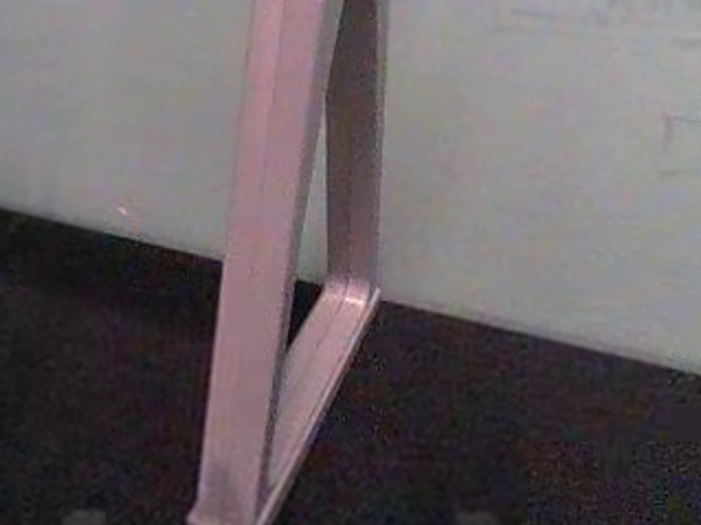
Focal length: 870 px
Estimate depth: the spot at (x=398, y=332). Answer in mm.
Answer:
412 mm
Estimate depth: the spot at (x=361, y=462). Answer in mm.
Answer:
340 mm
Estimate depth: the spot at (x=537, y=326). Answer in mm.
Answer:
426 mm
Estimate depth: the spot at (x=603, y=372). Answer in mm.
Answer:
403 mm
Estimate depth: the spot at (x=91, y=137). Answer in mm.
Answer:
446 mm
Estimate depth: the spot at (x=229, y=106). Answer in mm.
Answer:
417 mm
At what distance from the camera does the spot at (x=124, y=225) appear? Answer in mm.
Answer:
469 mm
